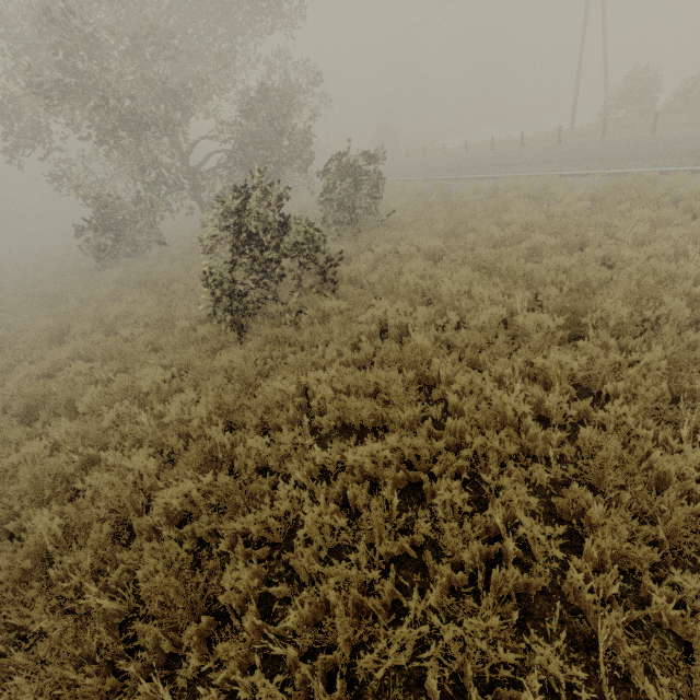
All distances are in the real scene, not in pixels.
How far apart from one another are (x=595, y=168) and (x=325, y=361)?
1436cm

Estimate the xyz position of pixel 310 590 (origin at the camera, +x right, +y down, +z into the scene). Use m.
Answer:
(-0.39, 2.33, 3.40)

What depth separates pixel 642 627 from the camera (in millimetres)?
2676

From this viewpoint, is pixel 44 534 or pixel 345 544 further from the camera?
pixel 44 534

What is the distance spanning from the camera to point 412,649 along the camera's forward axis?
2.84m

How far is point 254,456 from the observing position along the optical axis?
4.85m

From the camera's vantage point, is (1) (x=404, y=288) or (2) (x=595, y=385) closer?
(2) (x=595, y=385)

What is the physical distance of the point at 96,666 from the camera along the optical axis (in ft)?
10.0

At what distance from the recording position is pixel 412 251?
9.90m

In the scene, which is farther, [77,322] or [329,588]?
[77,322]

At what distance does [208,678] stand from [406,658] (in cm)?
173

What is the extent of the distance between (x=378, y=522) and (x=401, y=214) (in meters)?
13.2

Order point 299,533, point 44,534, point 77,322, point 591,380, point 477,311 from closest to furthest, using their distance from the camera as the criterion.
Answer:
1. point 299,533
2. point 44,534
3. point 591,380
4. point 477,311
5. point 77,322

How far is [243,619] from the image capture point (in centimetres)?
307

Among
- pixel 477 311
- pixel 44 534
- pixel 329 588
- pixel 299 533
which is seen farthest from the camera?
pixel 477 311

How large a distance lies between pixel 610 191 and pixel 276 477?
11916 millimetres

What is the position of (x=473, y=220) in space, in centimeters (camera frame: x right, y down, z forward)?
(408, -429, 1159)

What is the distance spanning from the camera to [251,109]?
1399 centimetres

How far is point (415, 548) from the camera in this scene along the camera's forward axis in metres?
3.54

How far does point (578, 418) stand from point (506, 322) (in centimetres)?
266

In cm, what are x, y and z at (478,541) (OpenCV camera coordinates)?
(127, 189, 345)

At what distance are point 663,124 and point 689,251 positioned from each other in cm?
1804

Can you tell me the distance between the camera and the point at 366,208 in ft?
41.3
